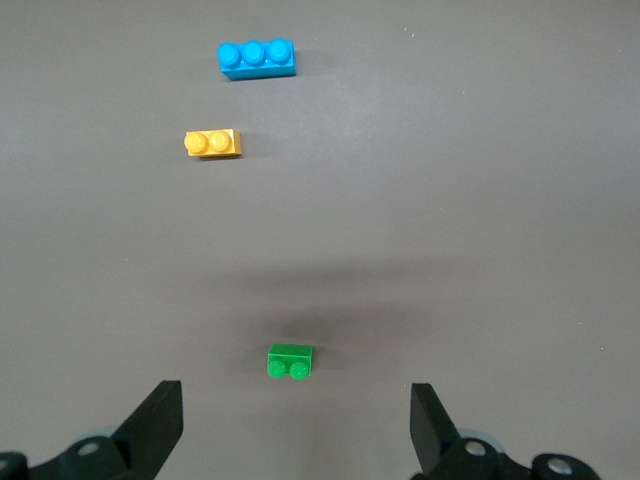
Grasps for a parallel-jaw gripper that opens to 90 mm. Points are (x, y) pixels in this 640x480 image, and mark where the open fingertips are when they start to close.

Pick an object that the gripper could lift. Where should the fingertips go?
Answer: [[255, 33], [258, 86]]

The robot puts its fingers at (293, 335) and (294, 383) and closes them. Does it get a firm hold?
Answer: Yes

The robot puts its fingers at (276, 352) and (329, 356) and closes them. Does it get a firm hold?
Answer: No

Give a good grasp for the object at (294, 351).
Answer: [[263, 361], [320, 358]]

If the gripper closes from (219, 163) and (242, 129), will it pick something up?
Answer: Yes

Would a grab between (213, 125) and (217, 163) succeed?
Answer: Yes

